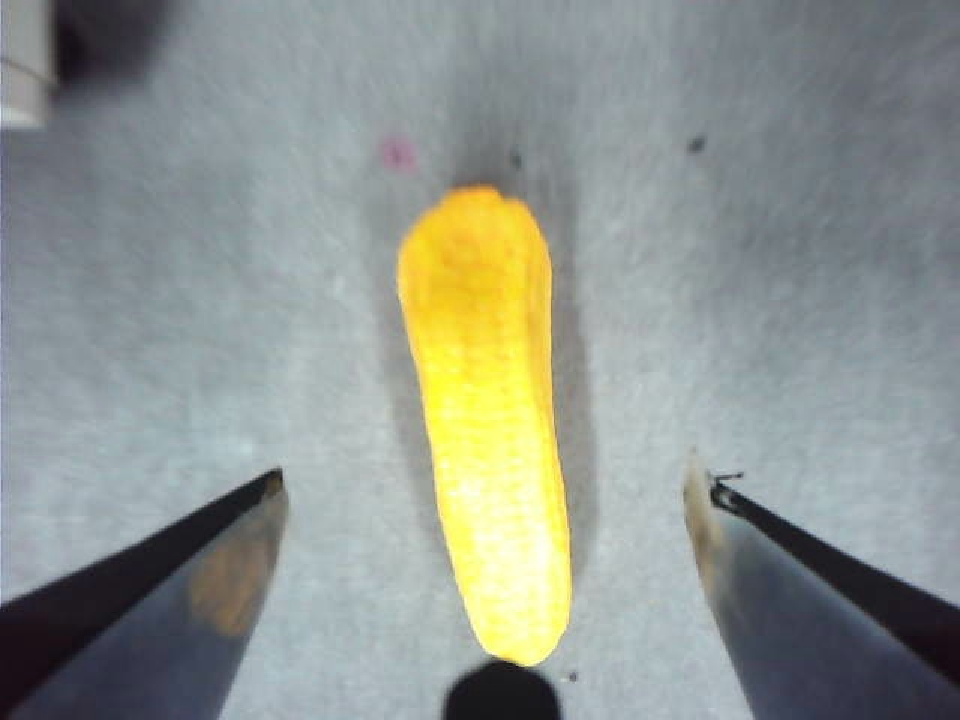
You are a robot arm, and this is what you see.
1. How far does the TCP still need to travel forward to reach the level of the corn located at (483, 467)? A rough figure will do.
4 cm
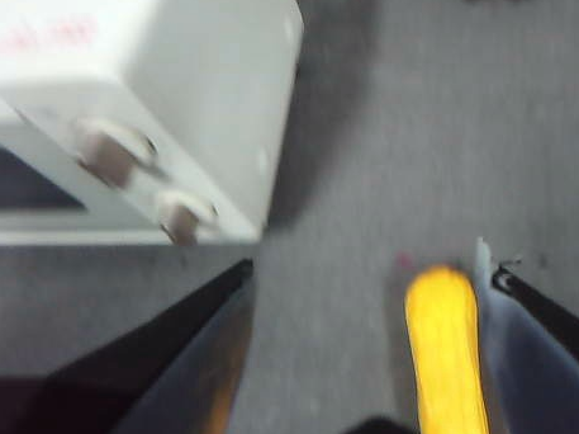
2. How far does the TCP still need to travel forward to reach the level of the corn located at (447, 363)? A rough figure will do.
14 cm
